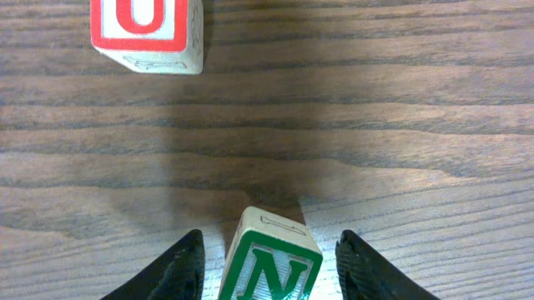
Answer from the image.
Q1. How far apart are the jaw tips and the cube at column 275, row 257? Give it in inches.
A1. Around 0.2 inches to the cube at column 275, row 257.

